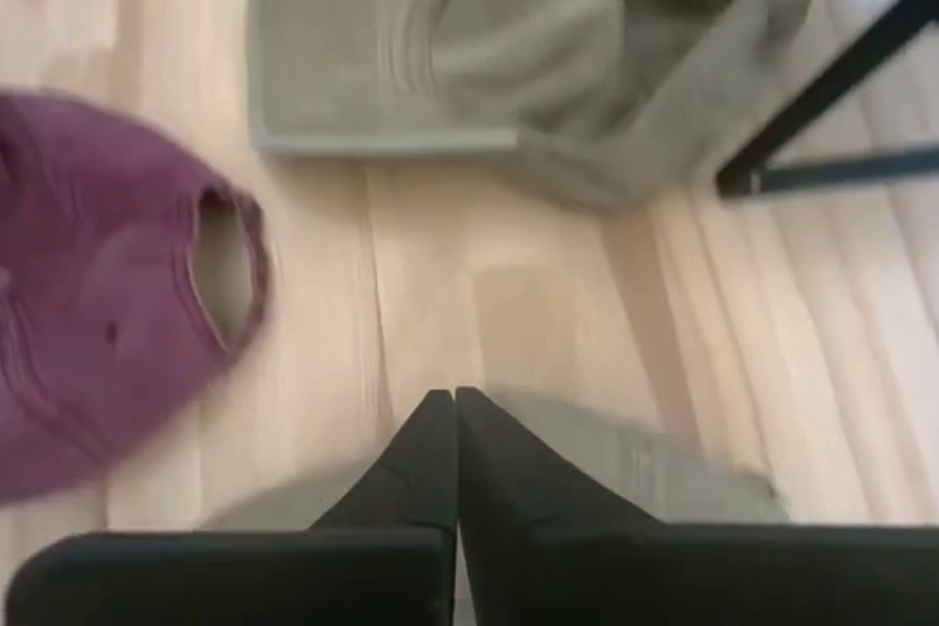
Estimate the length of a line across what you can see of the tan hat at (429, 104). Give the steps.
Actual span ~ 25.6 cm
Endpoints: (251, 104), (757, 104)
Span in pixels = 757 - 251 = 506 px
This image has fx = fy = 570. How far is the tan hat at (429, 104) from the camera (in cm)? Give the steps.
Depth = focal length * actual span / span in pixels = 570 * 25.6 / 506 = 28.8 cm
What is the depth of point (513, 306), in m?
0.276
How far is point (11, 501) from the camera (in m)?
0.226
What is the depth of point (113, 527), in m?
0.264
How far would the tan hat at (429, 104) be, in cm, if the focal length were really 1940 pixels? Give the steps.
Depth = focal length * actual span / span in pixels = 1940 * 25.6 / 506 = 98.2 cm
